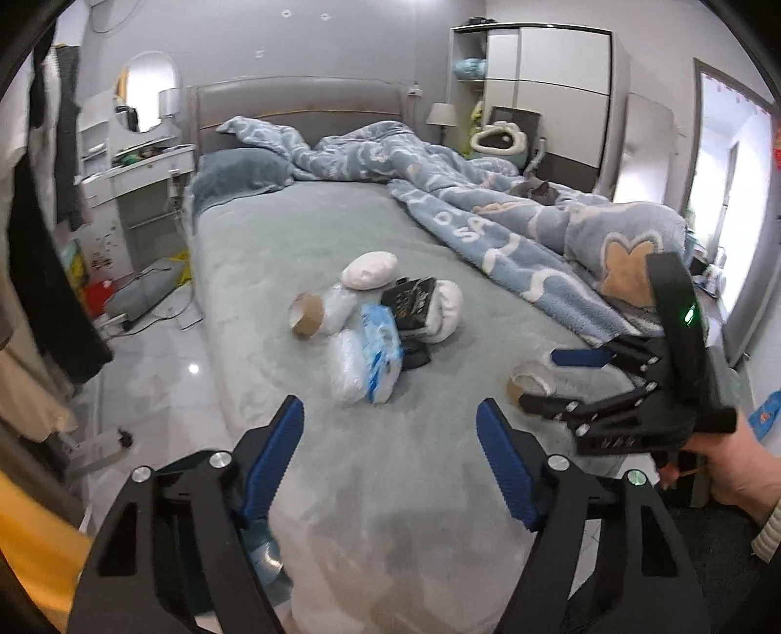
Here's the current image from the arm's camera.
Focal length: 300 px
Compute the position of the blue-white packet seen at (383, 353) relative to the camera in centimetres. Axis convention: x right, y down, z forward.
-0.3, 2.2, 22.4
